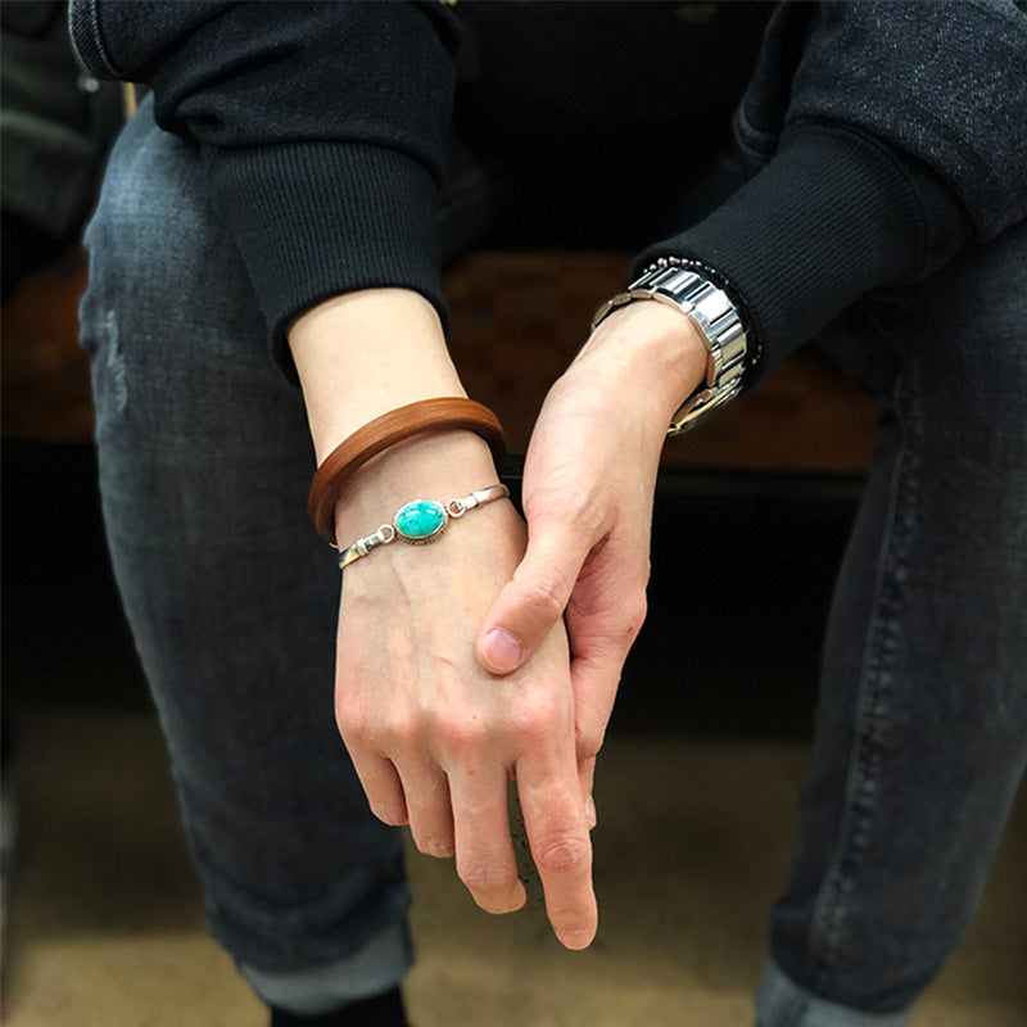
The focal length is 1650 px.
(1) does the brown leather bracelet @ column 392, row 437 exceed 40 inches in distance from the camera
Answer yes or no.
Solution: no
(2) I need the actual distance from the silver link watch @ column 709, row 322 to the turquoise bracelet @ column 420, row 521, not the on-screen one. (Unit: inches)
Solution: 5.3 inches
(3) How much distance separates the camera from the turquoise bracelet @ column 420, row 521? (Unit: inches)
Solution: 22.8 inches
